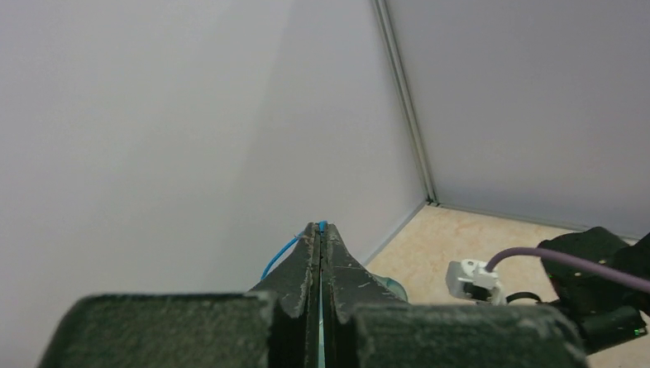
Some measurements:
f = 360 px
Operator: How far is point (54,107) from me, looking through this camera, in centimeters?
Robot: Approximately 52.5 centimeters.
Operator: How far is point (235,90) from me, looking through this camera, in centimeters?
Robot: Approximately 70.7 centimeters.
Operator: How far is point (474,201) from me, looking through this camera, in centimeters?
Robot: Approximately 107.7 centimeters.
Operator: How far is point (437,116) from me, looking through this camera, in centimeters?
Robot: Approximately 101.0 centimeters.
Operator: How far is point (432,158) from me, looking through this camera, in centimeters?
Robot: Approximately 110.7 centimeters.
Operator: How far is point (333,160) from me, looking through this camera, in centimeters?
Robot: Approximately 89.8 centimeters.
